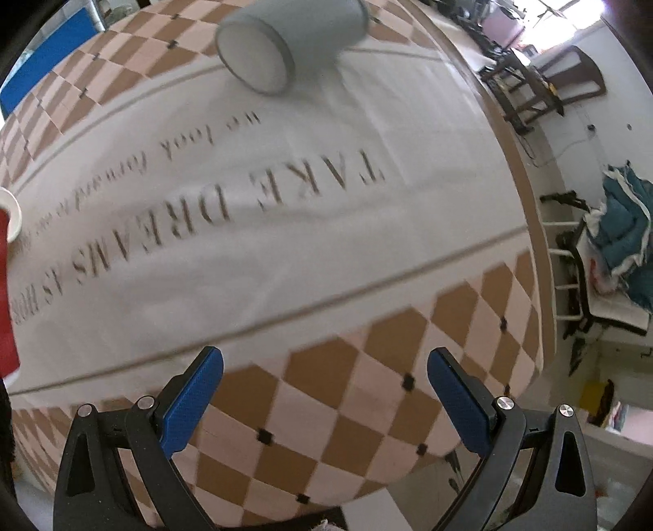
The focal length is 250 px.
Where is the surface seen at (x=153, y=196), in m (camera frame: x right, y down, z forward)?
(-0.125, -0.059, 0.146)

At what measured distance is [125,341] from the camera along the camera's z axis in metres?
0.140

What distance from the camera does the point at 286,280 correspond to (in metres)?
0.165

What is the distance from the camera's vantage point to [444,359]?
3.73 inches

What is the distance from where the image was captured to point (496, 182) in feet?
0.675

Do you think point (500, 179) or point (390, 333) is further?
point (500, 179)

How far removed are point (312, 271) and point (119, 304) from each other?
14.9 cm

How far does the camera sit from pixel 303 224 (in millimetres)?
167

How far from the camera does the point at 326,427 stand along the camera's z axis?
0.170 metres

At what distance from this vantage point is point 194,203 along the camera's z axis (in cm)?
15.2

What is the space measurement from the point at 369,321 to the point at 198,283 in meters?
0.121

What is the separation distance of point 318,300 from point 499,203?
0.210 m

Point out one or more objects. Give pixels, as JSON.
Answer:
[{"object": "lettered white band", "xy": [285, 228]}, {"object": "grey mug", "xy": [285, 44]}]

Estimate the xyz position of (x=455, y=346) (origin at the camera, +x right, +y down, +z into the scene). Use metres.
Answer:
(0.113, 0.059, 0.192)

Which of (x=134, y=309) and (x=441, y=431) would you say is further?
(x=441, y=431)

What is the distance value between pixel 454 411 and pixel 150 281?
193 mm

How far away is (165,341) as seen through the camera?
5.82 inches

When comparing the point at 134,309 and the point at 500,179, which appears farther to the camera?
the point at 500,179
